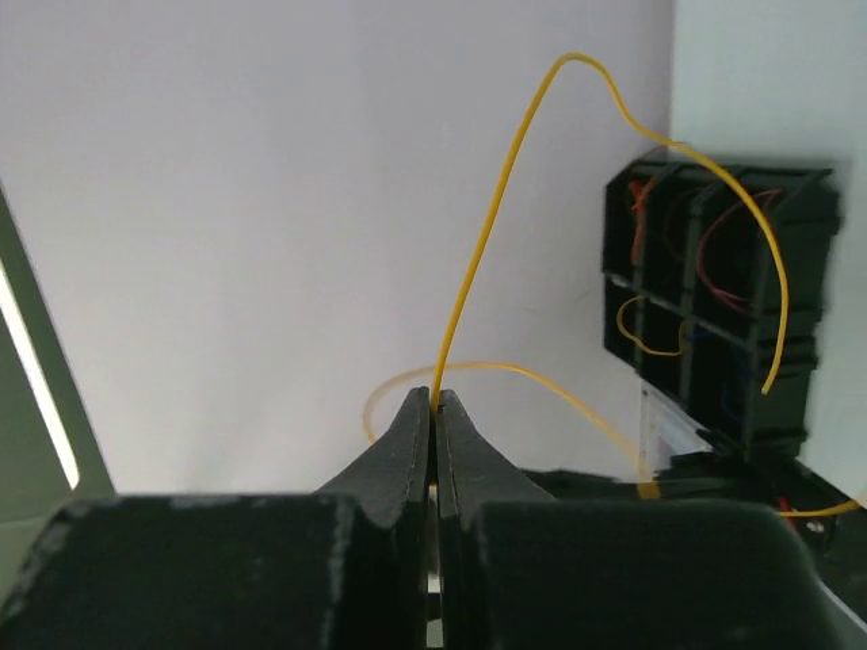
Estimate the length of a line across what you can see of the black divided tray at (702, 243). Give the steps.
Real size: about 30.6 cm
Opposite edges: (712, 430), (723, 184)
Size in the image = sqrt((723 - 712)^2 + (430 - 184)^2) = 246 px
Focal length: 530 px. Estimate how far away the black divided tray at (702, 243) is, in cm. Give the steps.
Depth = focal length * real size / size in the image = 530 * 30.6 / 246 = 65.9 cm
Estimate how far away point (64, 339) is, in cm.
78.2
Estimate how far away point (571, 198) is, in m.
0.830
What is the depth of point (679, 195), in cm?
71.1
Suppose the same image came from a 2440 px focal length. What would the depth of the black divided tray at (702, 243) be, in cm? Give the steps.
Depth = focal length * real size / size in the image = 2440 * 30.6 / 246 = 303.5 cm
